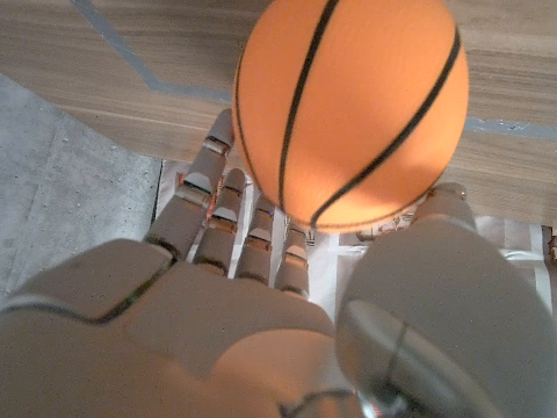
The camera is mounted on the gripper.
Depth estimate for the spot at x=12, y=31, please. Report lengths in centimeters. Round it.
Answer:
25 centimeters
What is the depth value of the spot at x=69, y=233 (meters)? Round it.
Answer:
0.45 meters
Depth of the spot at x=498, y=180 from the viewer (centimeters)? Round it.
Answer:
31 centimeters
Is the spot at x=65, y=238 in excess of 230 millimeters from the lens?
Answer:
Yes
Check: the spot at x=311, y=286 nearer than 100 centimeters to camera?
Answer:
Yes
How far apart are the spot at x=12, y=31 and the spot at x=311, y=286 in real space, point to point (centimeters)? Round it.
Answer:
48 centimeters
